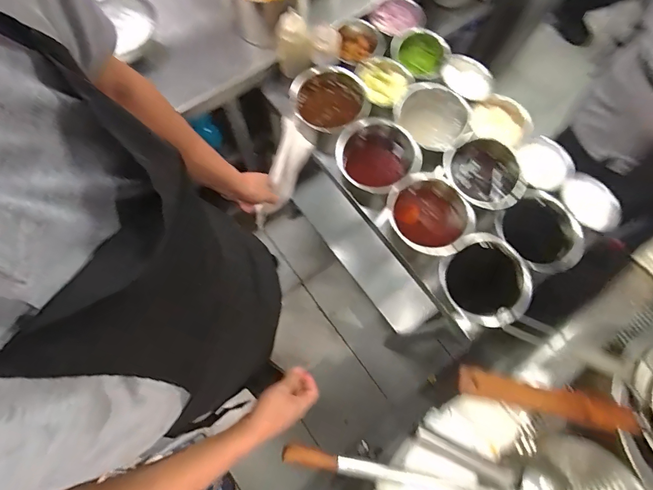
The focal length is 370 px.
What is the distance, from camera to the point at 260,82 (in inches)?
34.06

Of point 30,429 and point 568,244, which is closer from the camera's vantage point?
point 30,429

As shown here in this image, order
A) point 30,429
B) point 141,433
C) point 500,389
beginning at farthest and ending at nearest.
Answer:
point 500,389 → point 141,433 → point 30,429

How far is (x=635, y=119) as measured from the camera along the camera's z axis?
754 millimetres

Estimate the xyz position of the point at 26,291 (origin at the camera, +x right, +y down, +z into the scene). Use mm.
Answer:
(-156, 24, 197)

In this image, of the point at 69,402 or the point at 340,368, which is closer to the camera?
the point at 69,402

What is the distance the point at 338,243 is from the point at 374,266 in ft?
0.518

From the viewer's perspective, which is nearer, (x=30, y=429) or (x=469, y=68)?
(x=30, y=429)

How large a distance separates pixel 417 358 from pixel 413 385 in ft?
0.322

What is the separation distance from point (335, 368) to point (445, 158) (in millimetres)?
981

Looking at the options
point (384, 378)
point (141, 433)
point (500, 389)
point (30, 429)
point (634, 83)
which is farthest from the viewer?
point (384, 378)

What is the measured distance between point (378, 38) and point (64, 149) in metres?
0.822

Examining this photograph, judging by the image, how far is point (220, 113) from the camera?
948 mm

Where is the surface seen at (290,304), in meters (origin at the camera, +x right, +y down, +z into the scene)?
(-0.145, 0.246, 1.546)

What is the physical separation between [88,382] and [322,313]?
4.348 ft

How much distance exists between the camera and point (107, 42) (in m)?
0.358

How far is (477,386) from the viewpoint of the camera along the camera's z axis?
0.532 m

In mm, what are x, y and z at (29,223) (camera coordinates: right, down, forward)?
(-152, -11, 194)

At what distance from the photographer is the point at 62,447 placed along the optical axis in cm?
24.1

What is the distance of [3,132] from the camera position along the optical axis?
191 mm

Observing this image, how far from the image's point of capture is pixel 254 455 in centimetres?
122.8

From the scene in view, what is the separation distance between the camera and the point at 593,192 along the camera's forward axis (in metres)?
0.746

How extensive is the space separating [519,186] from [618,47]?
0.480m
